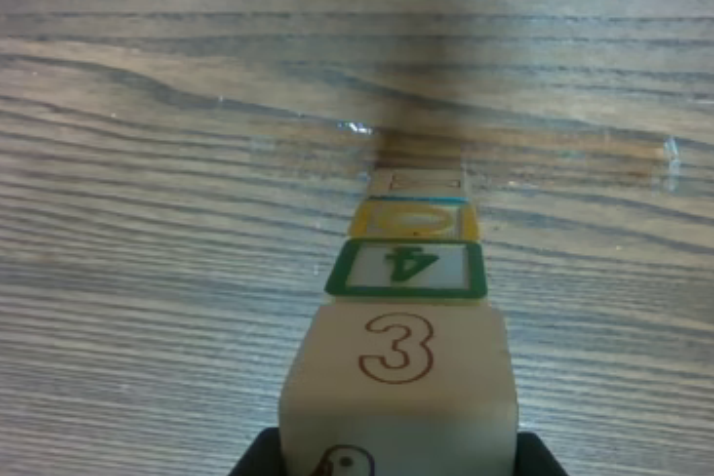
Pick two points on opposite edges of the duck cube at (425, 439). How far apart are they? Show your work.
Real span ≈ 2.9 cm
Edges: (281, 435), (513, 442)
Apparent span = √((513 − 281)² + (442 − 435)²) = 232 px
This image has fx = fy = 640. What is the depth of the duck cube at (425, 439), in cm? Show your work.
Distance = focal length × real span ÷ apparent span = 640 × 2.9 ÷ 232 = 8.0 cm
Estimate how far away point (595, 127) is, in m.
0.189
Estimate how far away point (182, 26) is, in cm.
18.4
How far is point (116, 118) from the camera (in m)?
0.194
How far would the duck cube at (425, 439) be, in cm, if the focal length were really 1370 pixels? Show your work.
Distance = focal length × real span ÷ apparent span = 1370 × 2.9 ÷ 232 = 17.1 cm
